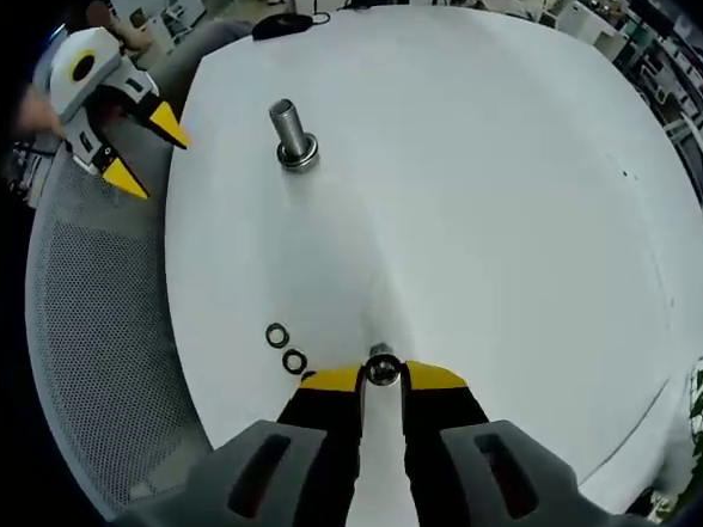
Q1. Work out how far the white table near (489, 183) is from the camera's viewpoint. (Unit: metres) Answer in a sentence.
A1. From the lens, the white table near (489, 183) is about 0.193 metres away.

Q2. Which is further off, point (328, 312) or point (266, 77)? Answer in a sentence.
A2. Out of point (328, 312) and point (266, 77), the one further from the camera is point (266, 77).

Q3. From where this photo was taken, how far away is point (199, 126)? (Unit: metres) Answer in a sentence.
A3. The picture puts point (199, 126) at a depth of 0.247 metres.

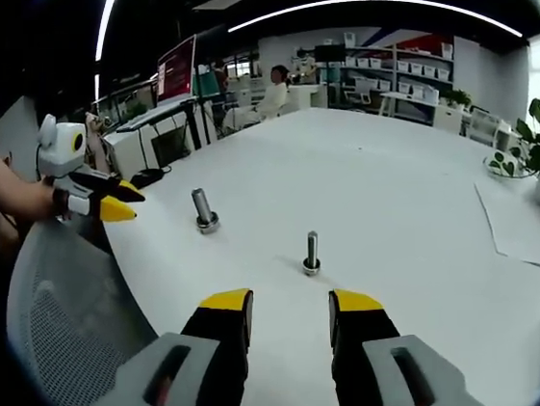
Q4. Work out how far the thin stud near (312, 253) is from the camera's viewpoint. (Unit: metres) Answer in a sentence.
A4. From the lens, the thin stud near (312, 253) is about 0.202 metres away.

Q5. Which is further off, point (269, 132) or the thick stud near (204, 210)? Answer in a sentence.
A5. Out of point (269, 132) and the thick stud near (204, 210), the one further from the camera is point (269, 132).

Q6. From where this photo was taken, how far away is point (398, 242)? (Unit: metres) Answer in a sentence.
A6. The picture puts point (398, 242) at a depth of 0.233 metres.

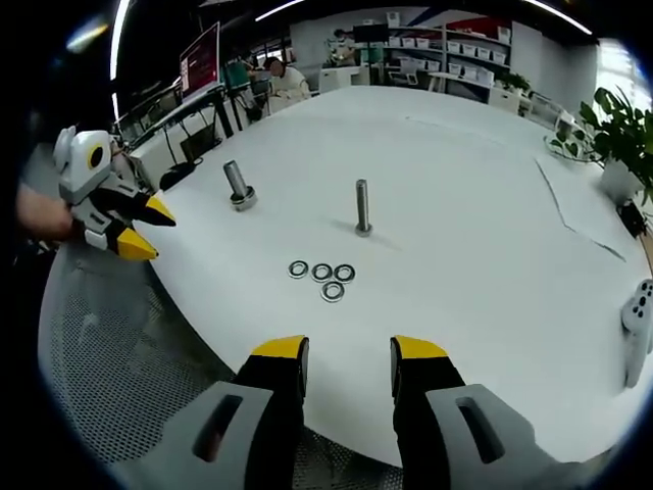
Q7. Work out how far the desk near (481, 234) is from the camera's viewpoint. (Unit: metres) Answer in a sentence.
A7. From the lens, the desk near (481, 234) is about 0.200 metres away.

Q8. Which is further off, the stud near (361, 207) or the thicker bolt near (239, 186)? Answer in a sentence.
A8. Out of the stud near (361, 207) and the thicker bolt near (239, 186), the one further from the camera is the thicker bolt.

Q9. From where this photo was taken, how far away is point (249, 338)? (Unit: metres) Answer in a sentence.
A9. The picture puts point (249, 338) at a depth of 0.158 metres.

